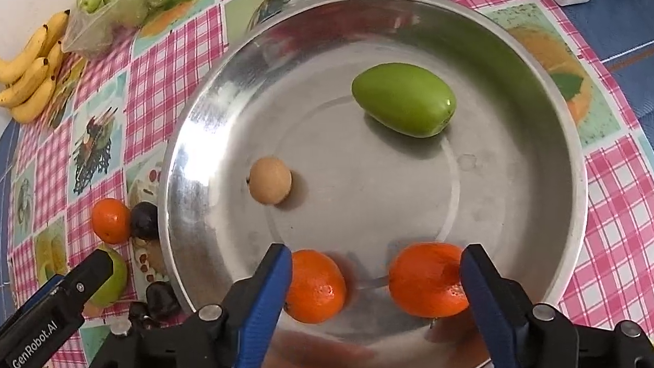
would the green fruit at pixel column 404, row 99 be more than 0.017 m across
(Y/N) Y
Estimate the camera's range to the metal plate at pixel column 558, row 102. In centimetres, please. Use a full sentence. The camera sees the metal plate at pixel column 558, row 102 at a depth of 14.0 cm.
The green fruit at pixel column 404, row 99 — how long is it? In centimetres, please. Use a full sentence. Lengthwise, the green fruit at pixel column 404, row 99 comes in at around 5.5 cm.
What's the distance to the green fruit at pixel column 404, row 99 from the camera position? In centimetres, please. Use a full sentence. From the lens, the green fruit at pixel column 404, row 99 is about 15.6 cm away.
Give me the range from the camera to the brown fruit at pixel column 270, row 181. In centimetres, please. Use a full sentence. From the viewpoint of this photo, the brown fruit at pixel column 270, row 181 is 16.6 cm away.
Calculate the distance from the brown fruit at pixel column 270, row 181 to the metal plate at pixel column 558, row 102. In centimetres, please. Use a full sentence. The vector from the brown fruit at pixel column 270, row 181 to the metal plate at pixel column 558, row 102 has a length of 15.6 cm.
